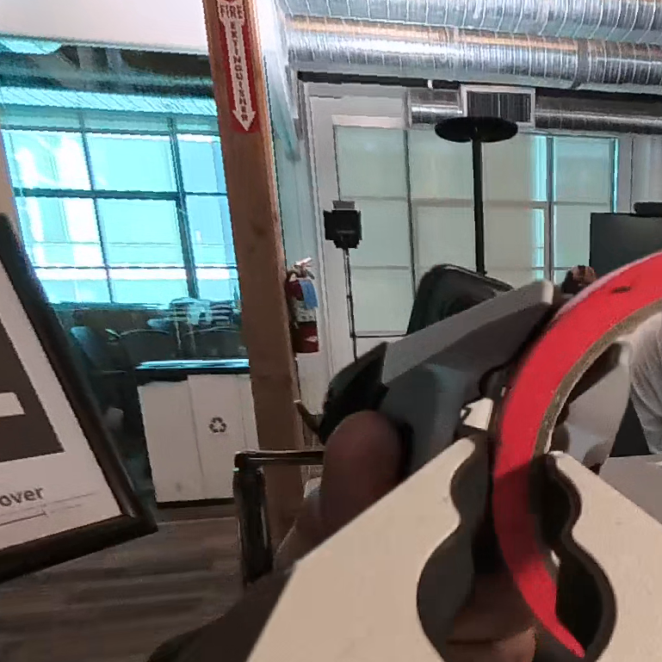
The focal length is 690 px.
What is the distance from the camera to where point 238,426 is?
13.590 ft

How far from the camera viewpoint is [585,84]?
205.89 inches

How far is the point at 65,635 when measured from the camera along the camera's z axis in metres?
2.509

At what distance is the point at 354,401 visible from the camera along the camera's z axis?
0.215m

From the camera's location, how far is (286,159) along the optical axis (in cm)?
518.1
